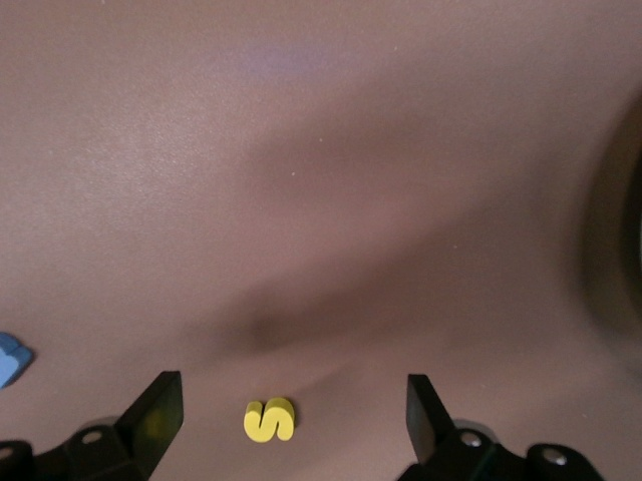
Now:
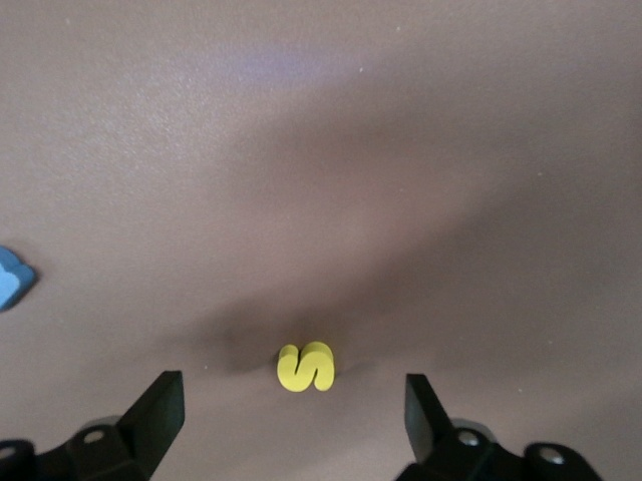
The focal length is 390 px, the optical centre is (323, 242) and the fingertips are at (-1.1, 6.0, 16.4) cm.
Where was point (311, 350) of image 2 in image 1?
[272, 405]
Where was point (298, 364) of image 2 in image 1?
[261, 418]
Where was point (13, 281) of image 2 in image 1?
[13, 362]
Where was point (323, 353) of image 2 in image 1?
[283, 408]
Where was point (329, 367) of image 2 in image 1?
[288, 420]
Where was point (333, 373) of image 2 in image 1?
[292, 424]
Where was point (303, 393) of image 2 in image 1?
[267, 443]
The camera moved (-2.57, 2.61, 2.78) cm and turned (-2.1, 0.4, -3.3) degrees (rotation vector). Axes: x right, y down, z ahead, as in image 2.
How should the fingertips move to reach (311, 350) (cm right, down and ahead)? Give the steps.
Same point in image 1: (272, 405)
Lens distortion: small
Corrected for the turn = (272, 405) rotated by (2.1, -0.4, 3.3) degrees = (261, 385)
Shift in x = 261 - 311 = -50 px
Pixels from centre = 261 - 323 = -62 px
Depth = (focal length · move right - pixels from centre · move ahead) / shift = (390 · (-2.57) - (-62) · 2.78) / (-50) = (-1002.3 - (-172.36)) / (-50) = -829.94 / (-50) = 16.6 cm
Right of the camera = (x - centre x) · depth / focal length = (311 - 323) · 16.6 / 390 = -0.5 cm
Down from the camera = (y - centre y) · depth / focal length = (350 - 242) · 16.6 / 390 = 4.6 cm
Offset = (right, down, depth) - fingertips = (-0.5, 4.6, 16.6) - (-1.1, 6.0, 16.4) = (0.6, -1.4, 0.2) cm
If I closed now, would that point be between the fingertips? maybe
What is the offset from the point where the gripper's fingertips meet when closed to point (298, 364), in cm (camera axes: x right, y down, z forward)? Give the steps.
Same point in image 1: (261, 418)
Lens distortion: small
Corrected for the turn = (261, 418) rotated by (2.1, -0.4, 3.3) degrees = (250, 397)
Shift in x = 250 - 298 = -48 px
Pixels from centre = 250 - 323 = -73 px
Depth = (focal length · move right - pixels from centre · move ahead) / shift = (390 · (-2.57) - (-73) · 2.78) / (-48) = (-1002.3 - (-202.94)) / (-48) = -799.36 / (-48) = 16.7 cm
Right of the camera = (x - centre x) · depth / focal length = (298 - 323) · 16.7 / 390 = -1.1 cm
Down from the camera = (y - centre y) · depth / focal length = (364 - 242) · 16.7 / 390 = 5.2 cm
Offset = (right, down, depth) - fingertips = (-1.1, 5.2, 16.7) - (-1.1, 6.0, 16.4) = (0.0, -0.8, 0.3) cm
If I closed now, would that point be between the fingertips? yes
